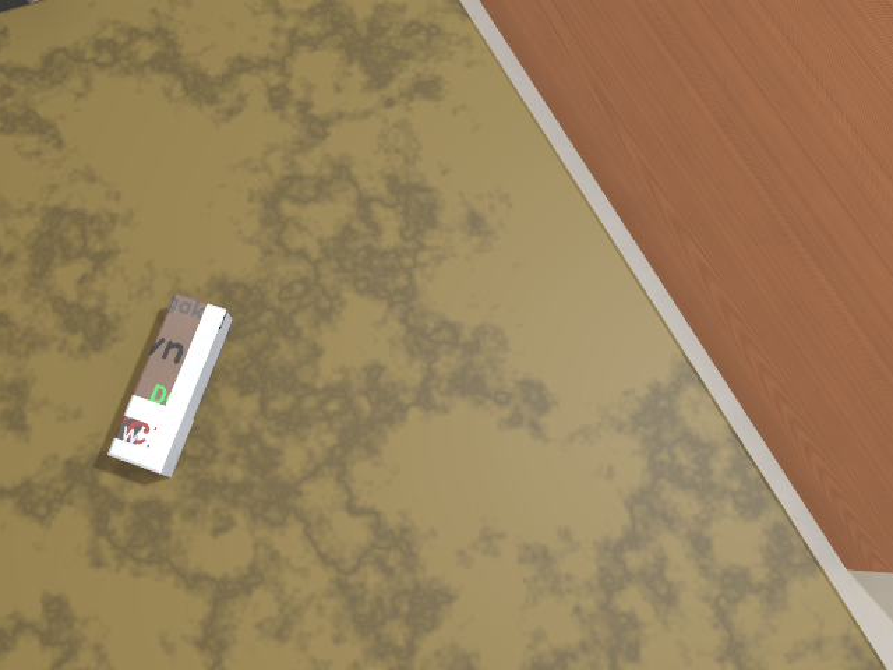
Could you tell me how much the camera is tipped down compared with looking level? Around 75°.
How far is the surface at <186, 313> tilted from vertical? Around 90°.
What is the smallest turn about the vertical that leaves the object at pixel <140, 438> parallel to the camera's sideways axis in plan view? Around 72°.
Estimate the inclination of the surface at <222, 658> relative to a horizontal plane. Around 0°.
